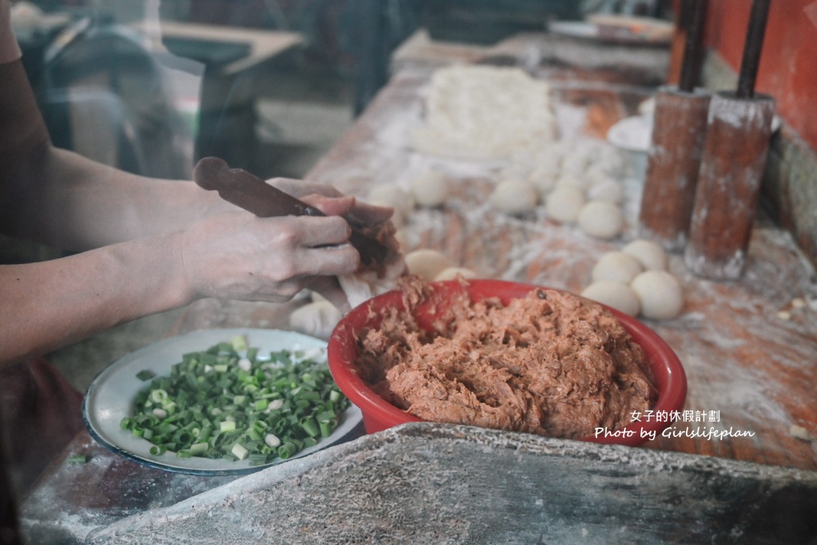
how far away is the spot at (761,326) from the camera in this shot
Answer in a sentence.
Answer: The spot at (761,326) lies at roughly 105.8 cm from the camera.
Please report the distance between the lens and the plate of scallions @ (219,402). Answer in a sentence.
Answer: The plate of scallions @ (219,402) lies at roughly 84.8 cm from the camera.
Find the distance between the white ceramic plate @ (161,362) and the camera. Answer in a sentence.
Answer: The white ceramic plate @ (161,362) lies at roughly 89.1 cm from the camera.
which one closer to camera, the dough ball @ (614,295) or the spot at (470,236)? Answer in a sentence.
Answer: Between the dough ball @ (614,295) and the spot at (470,236), the lens is nearest to the dough ball @ (614,295).
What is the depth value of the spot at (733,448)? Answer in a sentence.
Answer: Seen from the camera, the spot at (733,448) lies at a depth of 86.0 cm.
